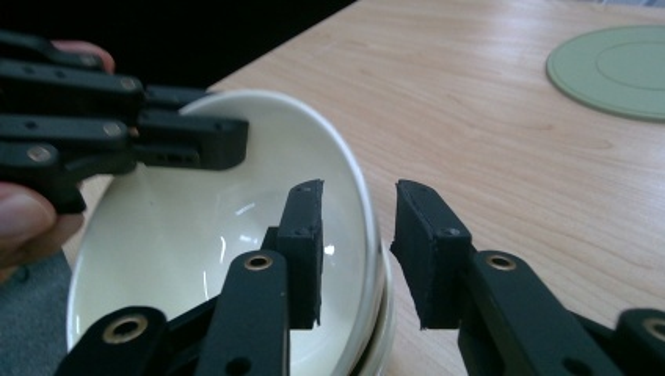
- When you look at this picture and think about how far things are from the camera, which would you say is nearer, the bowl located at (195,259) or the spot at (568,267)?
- the bowl located at (195,259)
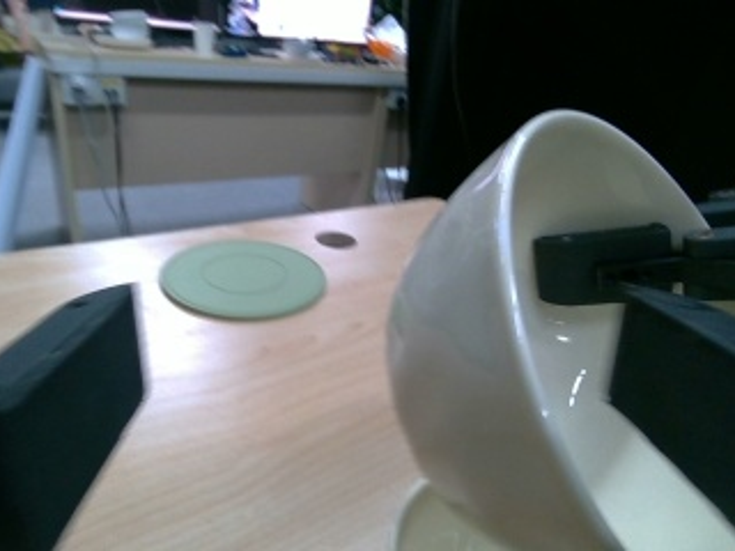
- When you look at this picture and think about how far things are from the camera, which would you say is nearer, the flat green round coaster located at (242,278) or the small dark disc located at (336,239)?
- the flat green round coaster
